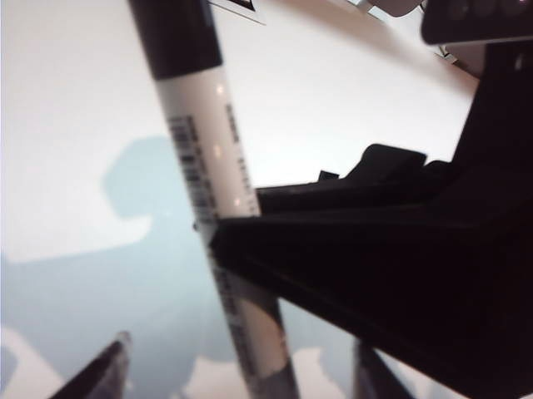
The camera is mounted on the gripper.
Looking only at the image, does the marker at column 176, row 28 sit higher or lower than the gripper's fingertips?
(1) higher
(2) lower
(1)
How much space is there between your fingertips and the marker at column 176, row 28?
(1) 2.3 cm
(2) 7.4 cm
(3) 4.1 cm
(2)
